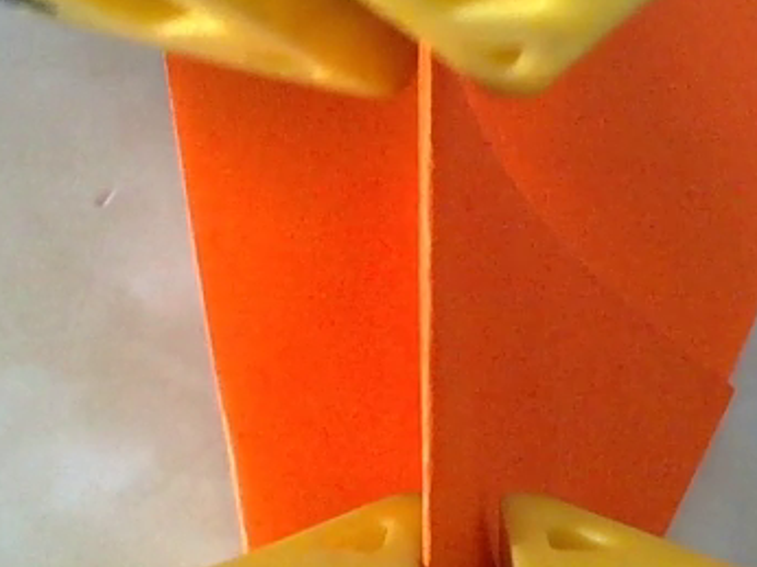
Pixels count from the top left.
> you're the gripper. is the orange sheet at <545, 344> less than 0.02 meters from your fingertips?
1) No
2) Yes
1
